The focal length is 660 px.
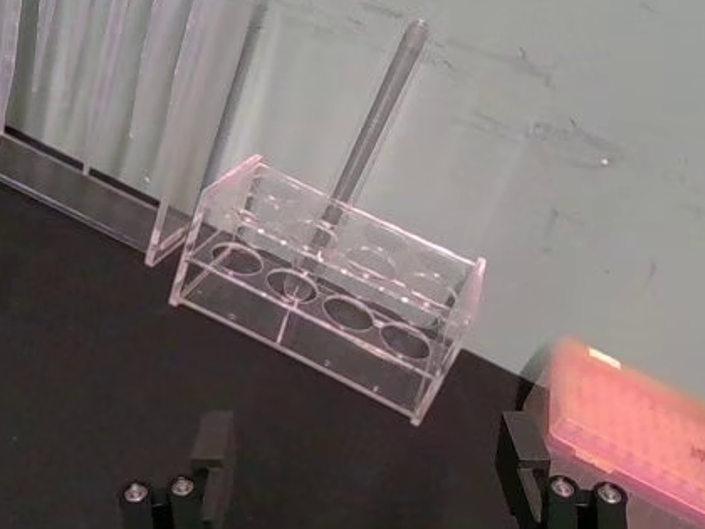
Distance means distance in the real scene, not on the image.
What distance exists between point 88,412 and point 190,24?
0.22m

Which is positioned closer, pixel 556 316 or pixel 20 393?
pixel 20 393

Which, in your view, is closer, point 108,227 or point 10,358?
point 10,358

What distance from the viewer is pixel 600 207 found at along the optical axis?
0.38 metres

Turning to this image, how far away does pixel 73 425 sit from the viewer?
0.919 feet

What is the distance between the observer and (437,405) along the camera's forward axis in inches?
15.09

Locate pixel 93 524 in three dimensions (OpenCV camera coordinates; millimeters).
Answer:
(-97, 97, 250)

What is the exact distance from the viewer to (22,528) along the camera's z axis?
0.24 metres

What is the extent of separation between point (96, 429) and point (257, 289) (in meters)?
0.13

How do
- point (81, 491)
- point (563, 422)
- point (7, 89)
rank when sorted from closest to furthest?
point (81, 491), point (563, 422), point (7, 89)

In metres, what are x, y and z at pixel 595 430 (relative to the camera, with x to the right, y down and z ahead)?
(0.119, 0.081, 0.331)

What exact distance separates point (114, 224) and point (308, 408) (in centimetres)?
17.3

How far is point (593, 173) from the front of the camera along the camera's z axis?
1.230 feet

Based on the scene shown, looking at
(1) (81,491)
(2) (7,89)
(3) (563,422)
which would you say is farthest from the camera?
(2) (7,89)

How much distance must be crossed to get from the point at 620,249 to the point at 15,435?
0.33 m

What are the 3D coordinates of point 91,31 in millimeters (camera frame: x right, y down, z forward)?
(-168, -150, 412)

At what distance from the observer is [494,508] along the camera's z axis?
0.33 m

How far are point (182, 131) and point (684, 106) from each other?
297mm

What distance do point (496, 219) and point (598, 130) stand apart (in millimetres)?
78

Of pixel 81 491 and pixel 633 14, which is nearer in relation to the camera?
pixel 81 491

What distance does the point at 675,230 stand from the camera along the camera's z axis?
376 mm

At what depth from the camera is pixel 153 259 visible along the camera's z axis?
39.1 cm

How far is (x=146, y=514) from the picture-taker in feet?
0.44
